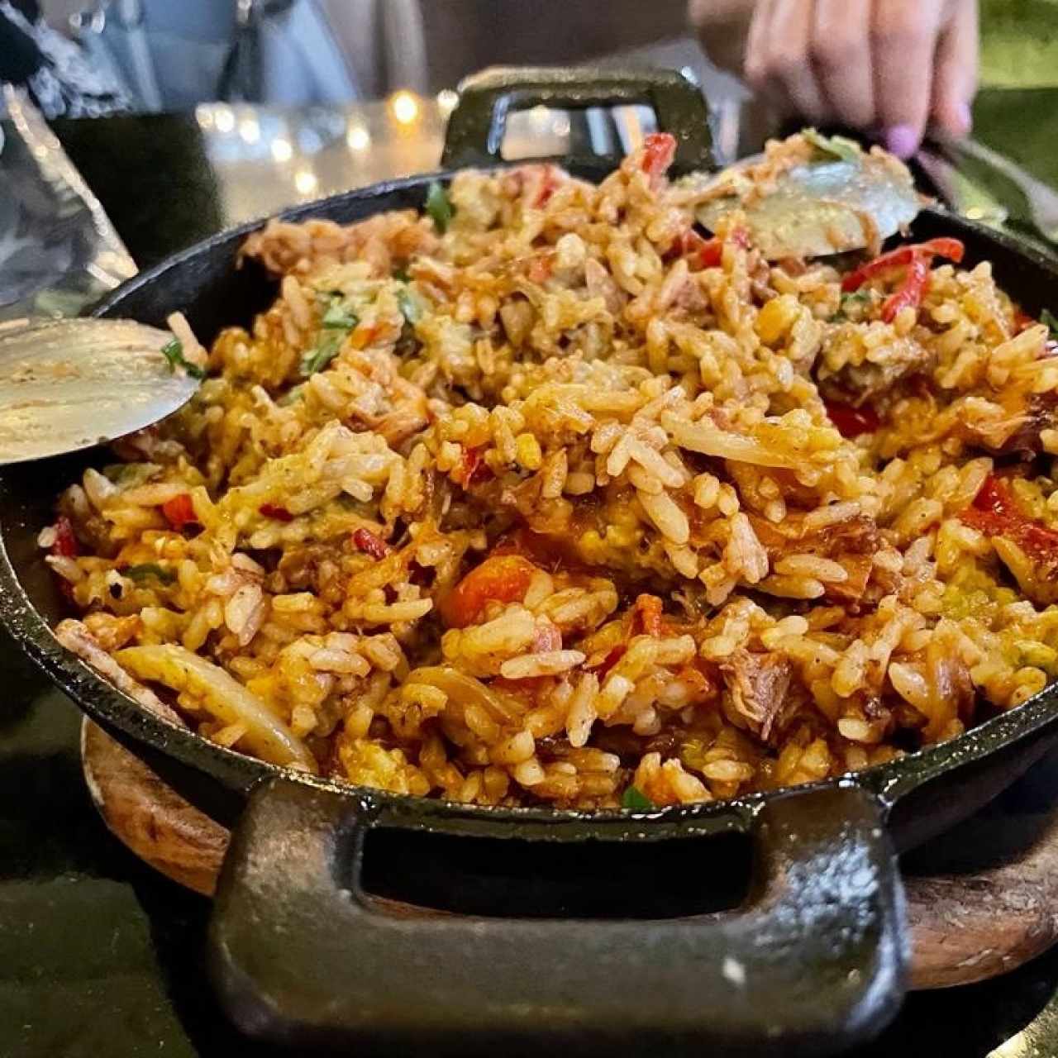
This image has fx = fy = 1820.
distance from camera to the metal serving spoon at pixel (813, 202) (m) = 0.472
